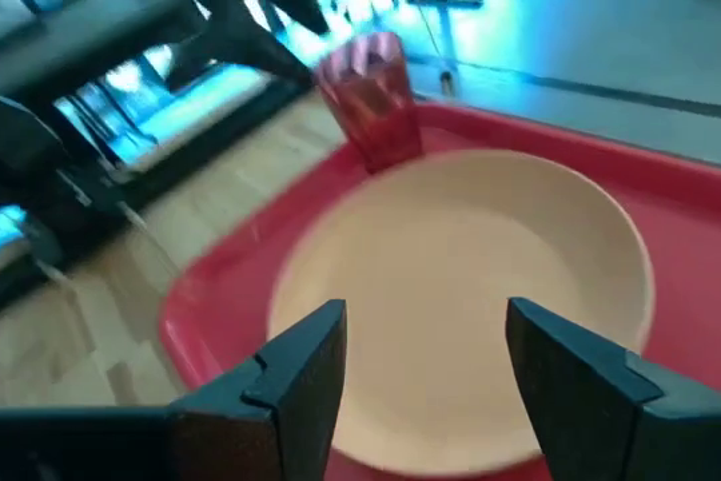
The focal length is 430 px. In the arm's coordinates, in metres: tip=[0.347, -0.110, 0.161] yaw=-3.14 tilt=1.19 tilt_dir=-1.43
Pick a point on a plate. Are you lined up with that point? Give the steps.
Plate: at (470, 289)
Going straight down, the gripper lands: below the picture
Error right in the picture: about -0.006 m
Error up in the picture: about 0.137 m
Picture right, in the arm's axes = (cos(yaw), sin(yaw)) = (cos(-3.14), sin(-3.14)) = (-1.000, -0.002)
Picture up, in the arm's axes = (-sin(yaw), cos(yaw)) = (0.002, -1.000)
Move = error right * picture right + error up * picture up = -0.006 * (-1.000, -0.002) + 0.137 * (0.002, -1.000) = (0.006, -0.137) m
Goal = tip + move = (0.347, -0.110) + (0.006, -0.137) = (0.353, -0.247) m
Length of the move = sqrt(0.006^2 + (-0.137)^2) = 0.137 m
Lined up (within 0.02 m)? 0.137 >= 0.02, so no
